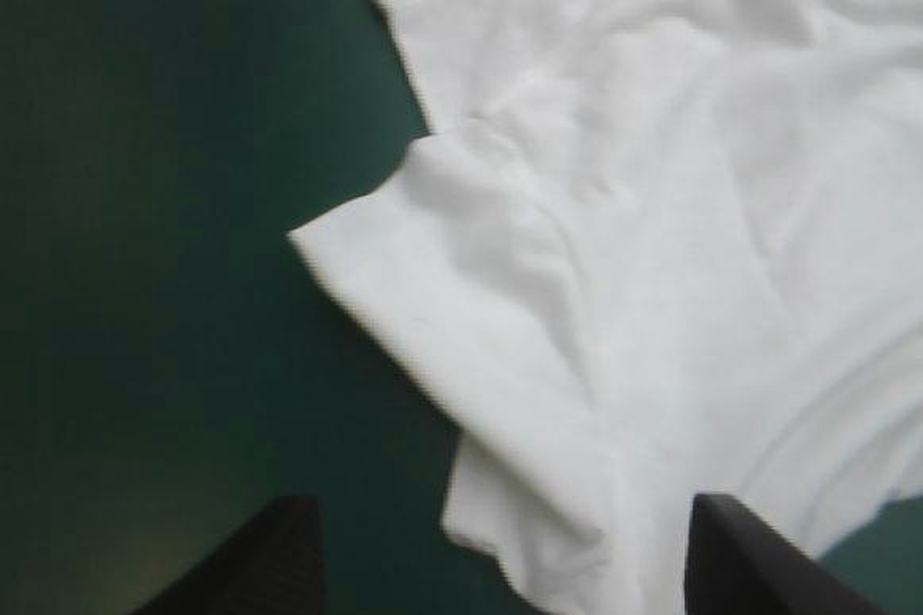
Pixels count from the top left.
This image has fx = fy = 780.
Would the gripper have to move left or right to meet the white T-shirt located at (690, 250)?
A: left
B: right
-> B
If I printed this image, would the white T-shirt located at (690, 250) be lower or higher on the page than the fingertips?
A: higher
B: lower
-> A
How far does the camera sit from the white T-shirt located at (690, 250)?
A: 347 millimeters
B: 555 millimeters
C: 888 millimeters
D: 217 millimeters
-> A
